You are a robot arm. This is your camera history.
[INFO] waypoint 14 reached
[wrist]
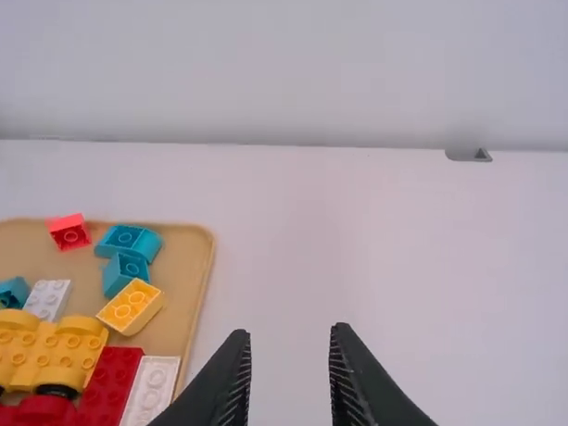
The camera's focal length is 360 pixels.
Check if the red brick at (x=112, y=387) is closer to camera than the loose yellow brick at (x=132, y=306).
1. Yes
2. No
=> 1
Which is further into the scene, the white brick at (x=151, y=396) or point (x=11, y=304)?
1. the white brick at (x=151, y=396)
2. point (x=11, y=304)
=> 2
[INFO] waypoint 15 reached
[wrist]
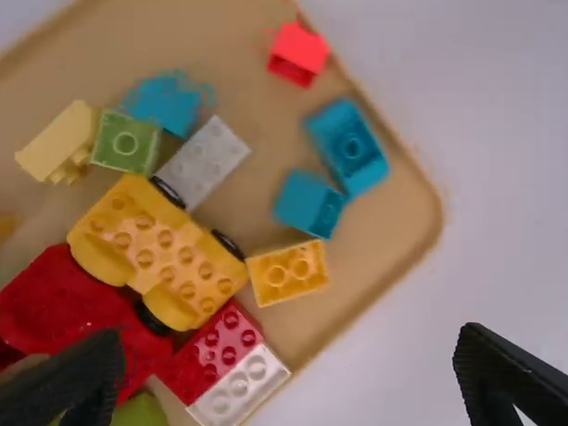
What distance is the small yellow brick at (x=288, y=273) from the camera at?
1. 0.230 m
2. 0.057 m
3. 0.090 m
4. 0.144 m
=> 1
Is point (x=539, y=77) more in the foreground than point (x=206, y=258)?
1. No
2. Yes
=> 1
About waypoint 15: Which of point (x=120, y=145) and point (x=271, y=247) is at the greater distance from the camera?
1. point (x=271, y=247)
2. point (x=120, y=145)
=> 1
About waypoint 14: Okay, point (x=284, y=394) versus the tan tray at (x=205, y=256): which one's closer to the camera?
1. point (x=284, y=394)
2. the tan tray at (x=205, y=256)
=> 1
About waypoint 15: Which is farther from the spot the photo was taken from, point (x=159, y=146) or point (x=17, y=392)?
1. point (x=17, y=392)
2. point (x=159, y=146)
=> 2
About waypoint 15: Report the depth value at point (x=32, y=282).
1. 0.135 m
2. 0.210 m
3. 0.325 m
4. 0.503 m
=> 2
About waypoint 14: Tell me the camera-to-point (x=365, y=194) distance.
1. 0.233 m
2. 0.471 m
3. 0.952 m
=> 2
